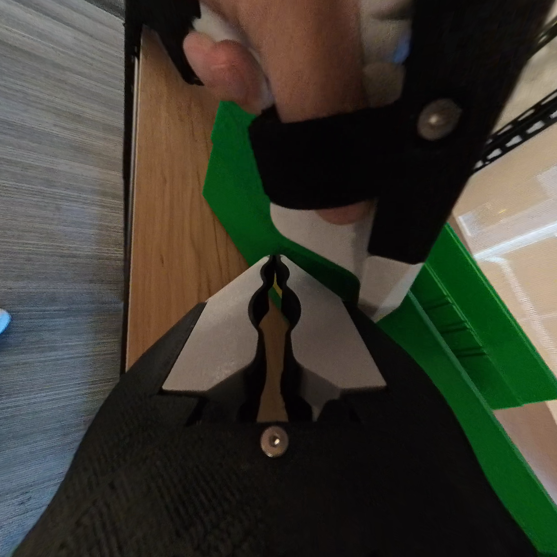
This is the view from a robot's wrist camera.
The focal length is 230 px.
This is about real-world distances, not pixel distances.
The estimated distance from the spot at pixel (229, 249) to the spot at pixel (156, 317) is 7.2 centimetres.
The distance from the camera to the spot at pixel (229, 249) is 18.4 centimetres.
A straight line from the spot at pixel (358, 5) to the spot at pixel (1, 488) would be 140.2 centimetres long.
